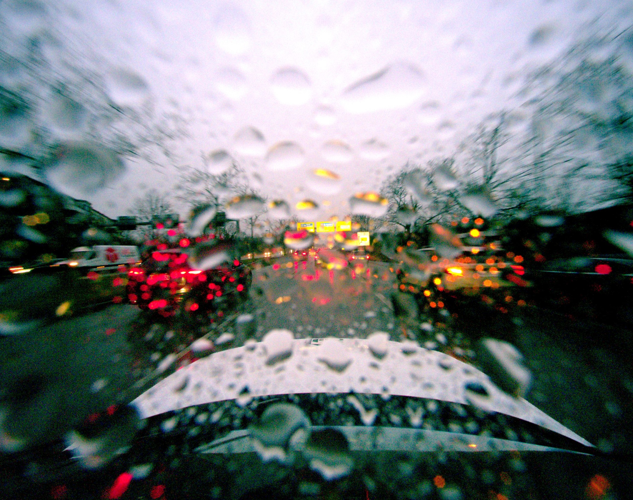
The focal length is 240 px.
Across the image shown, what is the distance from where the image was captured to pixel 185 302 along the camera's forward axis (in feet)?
16.1

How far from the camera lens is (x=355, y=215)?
47107 millimetres

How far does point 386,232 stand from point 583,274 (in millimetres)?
42100

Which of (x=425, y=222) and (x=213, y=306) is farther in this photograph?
(x=425, y=222)

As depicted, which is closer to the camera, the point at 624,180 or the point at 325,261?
the point at 624,180

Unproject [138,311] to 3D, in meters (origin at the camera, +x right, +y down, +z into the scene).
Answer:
(-3.50, 1.19, 4.54)

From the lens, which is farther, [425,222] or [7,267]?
[425,222]

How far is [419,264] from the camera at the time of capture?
23.2 feet

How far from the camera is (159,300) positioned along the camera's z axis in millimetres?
4669

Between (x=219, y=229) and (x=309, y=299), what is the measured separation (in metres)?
28.2

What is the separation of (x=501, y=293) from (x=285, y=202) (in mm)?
44251

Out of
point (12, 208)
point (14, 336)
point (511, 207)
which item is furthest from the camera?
point (12, 208)

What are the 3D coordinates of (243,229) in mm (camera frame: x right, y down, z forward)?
(-10097, -2425, 31040)

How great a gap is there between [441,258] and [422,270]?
1.28m

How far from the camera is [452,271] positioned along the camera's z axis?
17.0 ft

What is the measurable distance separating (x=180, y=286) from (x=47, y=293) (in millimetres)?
8964

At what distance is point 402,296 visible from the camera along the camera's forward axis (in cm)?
779

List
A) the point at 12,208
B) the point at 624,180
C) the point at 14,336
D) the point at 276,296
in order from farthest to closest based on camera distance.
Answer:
1. the point at 12,208
2. the point at 624,180
3. the point at 276,296
4. the point at 14,336

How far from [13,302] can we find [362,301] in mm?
43693

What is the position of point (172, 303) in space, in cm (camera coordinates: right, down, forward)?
(-296, 109, 471)

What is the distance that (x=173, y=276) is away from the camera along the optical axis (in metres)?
4.87

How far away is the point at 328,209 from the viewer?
4714cm

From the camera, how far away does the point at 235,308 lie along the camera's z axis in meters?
6.42
